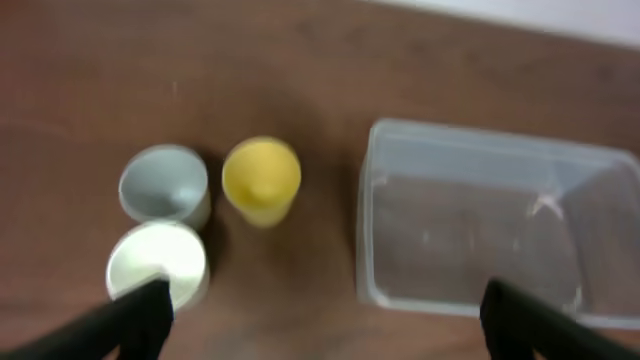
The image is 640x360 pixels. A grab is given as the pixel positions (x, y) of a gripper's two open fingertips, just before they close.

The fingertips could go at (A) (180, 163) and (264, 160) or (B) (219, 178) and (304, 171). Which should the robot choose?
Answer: B

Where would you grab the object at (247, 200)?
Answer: [[219, 176], [305, 175]]

